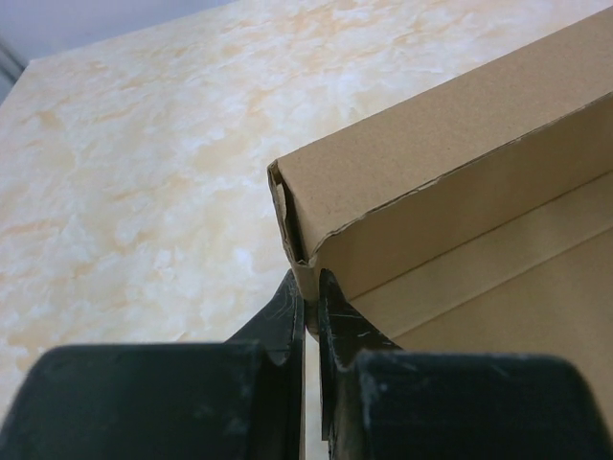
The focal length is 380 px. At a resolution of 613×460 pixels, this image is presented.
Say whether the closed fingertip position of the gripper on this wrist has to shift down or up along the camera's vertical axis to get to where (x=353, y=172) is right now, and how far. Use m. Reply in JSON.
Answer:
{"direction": "up", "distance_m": 0.034}

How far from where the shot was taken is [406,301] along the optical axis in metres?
0.21

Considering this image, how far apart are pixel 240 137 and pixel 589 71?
27.3 centimetres

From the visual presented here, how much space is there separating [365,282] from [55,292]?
0.807 ft

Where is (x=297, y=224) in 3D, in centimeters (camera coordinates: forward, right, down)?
(9.8, -0.4, -0.2)

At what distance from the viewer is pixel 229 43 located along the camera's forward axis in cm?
43.1

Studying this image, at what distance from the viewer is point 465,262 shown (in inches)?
8.45

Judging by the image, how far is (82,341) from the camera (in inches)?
10.13

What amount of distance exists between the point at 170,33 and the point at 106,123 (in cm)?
16.8

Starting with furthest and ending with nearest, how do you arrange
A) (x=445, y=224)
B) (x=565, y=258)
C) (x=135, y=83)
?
1. (x=135, y=83)
2. (x=565, y=258)
3. (x=445, y=224)

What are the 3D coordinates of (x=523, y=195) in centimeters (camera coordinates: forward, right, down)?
(19.6, 11.2, -1.9)

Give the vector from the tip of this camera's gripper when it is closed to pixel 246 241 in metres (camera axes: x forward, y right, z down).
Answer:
(0.120, -0.047, -0.011)

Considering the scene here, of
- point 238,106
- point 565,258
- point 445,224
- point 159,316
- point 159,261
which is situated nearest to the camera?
point 445,224

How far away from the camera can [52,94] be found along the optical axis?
18.56 inches

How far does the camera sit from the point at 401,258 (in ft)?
0.64

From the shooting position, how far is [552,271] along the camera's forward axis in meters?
0.20

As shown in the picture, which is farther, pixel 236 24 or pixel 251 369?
pixel 236 24

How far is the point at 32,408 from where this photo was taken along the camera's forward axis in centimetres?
3.1

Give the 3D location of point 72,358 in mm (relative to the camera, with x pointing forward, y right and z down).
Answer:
(34, -22, 12)

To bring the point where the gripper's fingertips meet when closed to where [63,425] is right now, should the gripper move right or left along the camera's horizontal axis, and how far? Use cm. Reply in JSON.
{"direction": "left", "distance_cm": 2.1}

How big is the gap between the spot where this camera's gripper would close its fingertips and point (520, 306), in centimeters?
12.3

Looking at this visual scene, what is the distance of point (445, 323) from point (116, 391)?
7.69 inches

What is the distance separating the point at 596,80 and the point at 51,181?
0.43 metres

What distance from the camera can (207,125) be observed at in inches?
14.04

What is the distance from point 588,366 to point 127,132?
416 millimetres

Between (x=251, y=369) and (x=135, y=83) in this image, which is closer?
(x=251, y=369)

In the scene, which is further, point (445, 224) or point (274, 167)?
point (445, 224)
